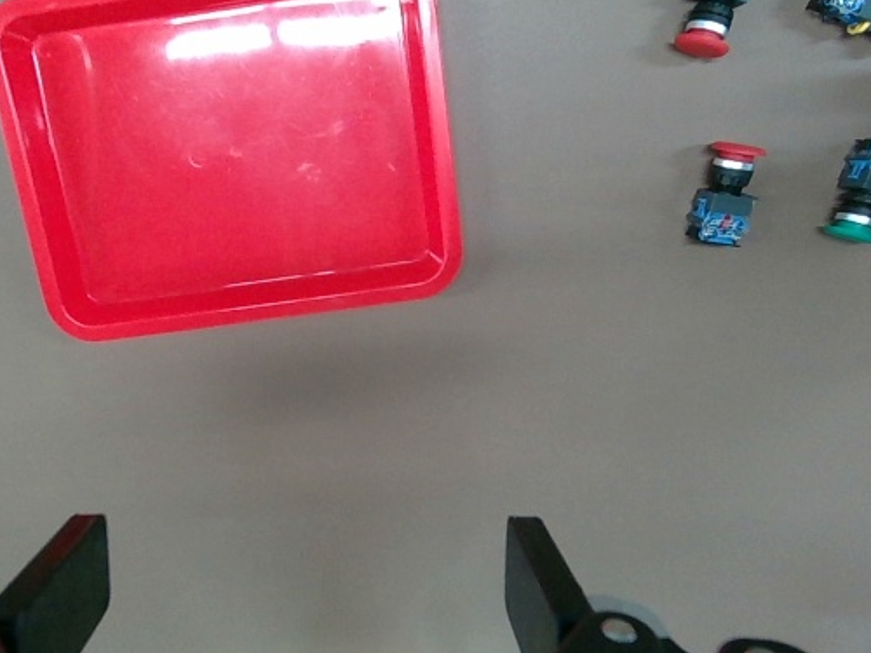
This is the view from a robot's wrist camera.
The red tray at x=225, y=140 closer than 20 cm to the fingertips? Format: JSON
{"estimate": false}
